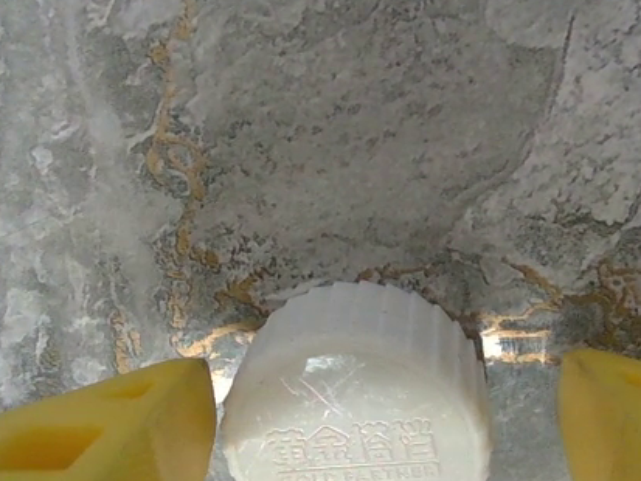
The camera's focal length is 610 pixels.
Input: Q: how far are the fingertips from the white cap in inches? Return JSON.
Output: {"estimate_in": 0.3}
